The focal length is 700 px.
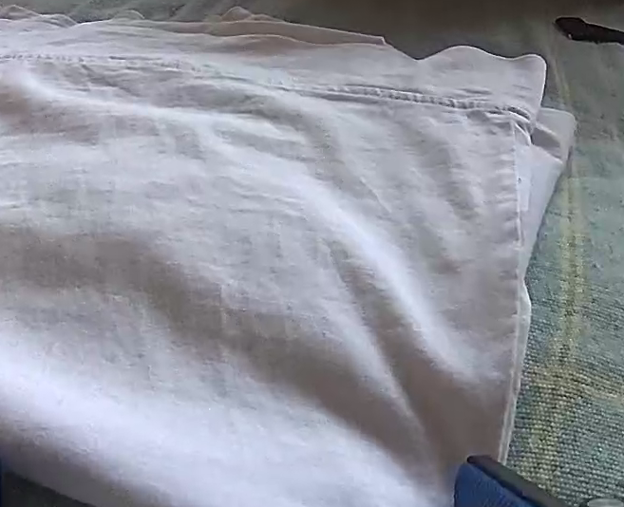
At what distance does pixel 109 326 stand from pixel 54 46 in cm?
19.6

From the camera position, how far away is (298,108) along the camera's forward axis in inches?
10.23

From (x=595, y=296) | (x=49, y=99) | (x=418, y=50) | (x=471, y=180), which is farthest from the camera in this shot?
(x=418, y=50)

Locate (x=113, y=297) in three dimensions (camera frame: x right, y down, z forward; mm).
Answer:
(-53, 12, 186)

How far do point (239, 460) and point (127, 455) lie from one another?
25mm

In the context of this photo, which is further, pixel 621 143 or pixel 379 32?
pixel 379 32

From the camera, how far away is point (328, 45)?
0.323m

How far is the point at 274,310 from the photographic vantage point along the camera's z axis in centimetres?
18.1

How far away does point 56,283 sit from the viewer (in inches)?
7.45

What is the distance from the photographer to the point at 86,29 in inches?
13.47

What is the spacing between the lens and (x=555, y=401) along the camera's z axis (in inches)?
6.75

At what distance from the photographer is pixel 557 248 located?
22.1 centimetres

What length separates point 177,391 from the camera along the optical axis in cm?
16.4

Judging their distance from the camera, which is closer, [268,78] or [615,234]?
[615,234]

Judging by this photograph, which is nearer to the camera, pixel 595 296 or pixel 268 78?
pixel 595 296

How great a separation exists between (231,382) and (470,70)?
187mm

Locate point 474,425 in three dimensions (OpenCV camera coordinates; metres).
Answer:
(0.038, 0.039, 0.156)

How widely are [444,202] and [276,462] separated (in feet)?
0.350

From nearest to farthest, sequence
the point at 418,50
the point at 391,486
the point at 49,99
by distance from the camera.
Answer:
the point at 391,486, the point at 49,99, the point at 418,50

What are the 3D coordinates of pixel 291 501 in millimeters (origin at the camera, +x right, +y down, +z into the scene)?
(-4, 52, 142)

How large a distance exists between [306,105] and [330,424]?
5.57 inches

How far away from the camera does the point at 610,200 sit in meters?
0.248
